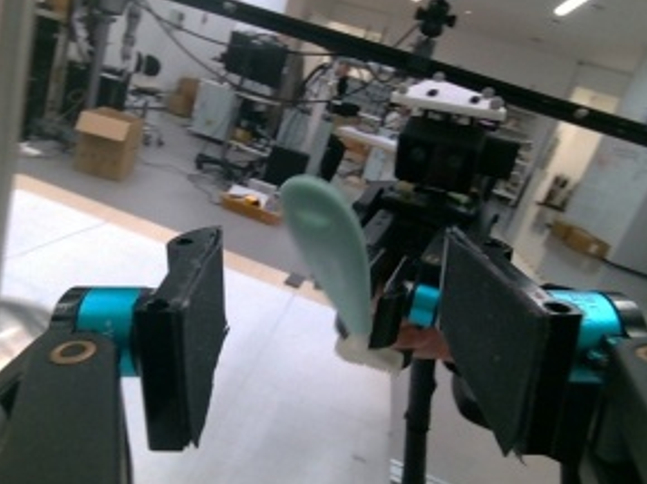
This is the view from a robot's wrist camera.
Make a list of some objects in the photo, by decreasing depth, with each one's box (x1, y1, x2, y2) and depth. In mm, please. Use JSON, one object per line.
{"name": "cardboard box", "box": [564, 225, 609, 259], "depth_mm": 4687}
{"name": "cardboard box", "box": [165, 94, 194, 118], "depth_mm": 4430}
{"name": "cardboard box", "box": [176, 78, 201, 103], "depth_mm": 4390}
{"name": "black computer monitor", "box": [261, 147, 310, 185], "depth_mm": 3465}
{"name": "black computer monitor", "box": [223, 31, 288, 89], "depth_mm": 3439}
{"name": "cardboard box", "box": [221, 192, 281, 225], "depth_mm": 2969}
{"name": "cardboard box", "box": [74, 107, 143, 181], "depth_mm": 2822}

